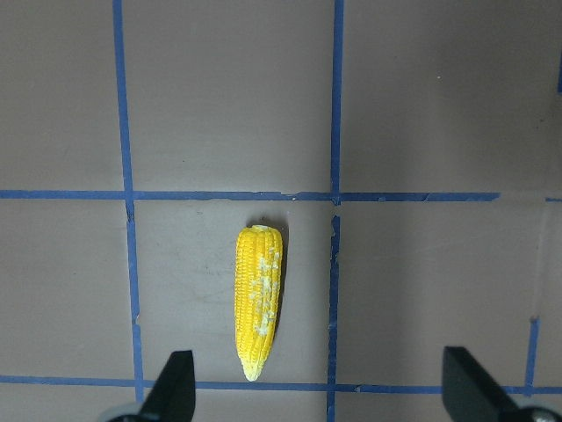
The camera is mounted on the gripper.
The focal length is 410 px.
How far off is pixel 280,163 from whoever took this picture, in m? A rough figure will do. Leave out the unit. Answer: 0.46
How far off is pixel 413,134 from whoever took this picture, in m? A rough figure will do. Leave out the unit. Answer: 0.45
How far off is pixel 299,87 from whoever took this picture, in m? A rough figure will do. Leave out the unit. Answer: 0.44
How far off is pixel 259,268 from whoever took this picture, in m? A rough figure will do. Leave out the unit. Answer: 0.43
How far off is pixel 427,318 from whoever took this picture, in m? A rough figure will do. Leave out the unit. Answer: 0.48
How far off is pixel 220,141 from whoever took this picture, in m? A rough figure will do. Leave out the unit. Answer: 0.46
